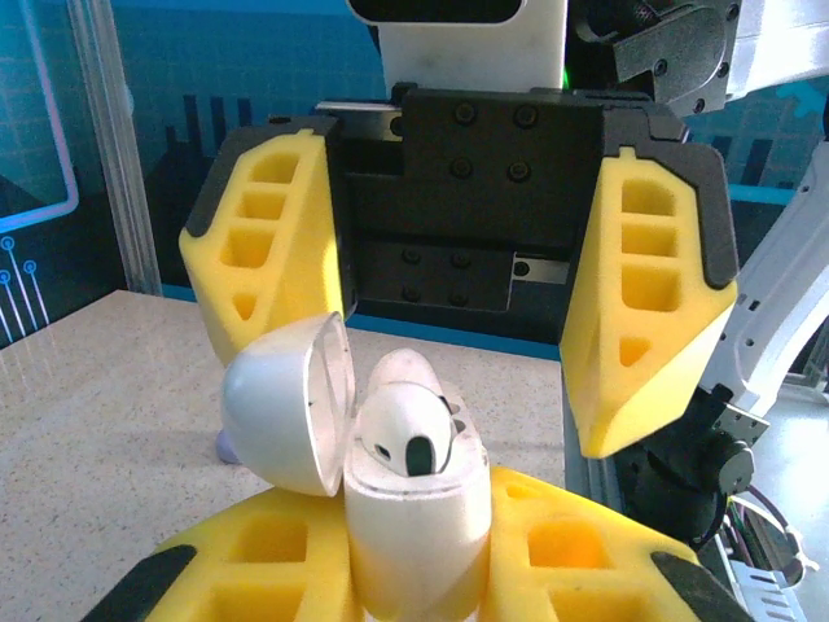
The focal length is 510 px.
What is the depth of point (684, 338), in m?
0.087
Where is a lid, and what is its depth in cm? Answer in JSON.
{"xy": [289, 385], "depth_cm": 6.5}
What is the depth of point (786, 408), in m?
0.619
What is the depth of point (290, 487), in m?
0.070
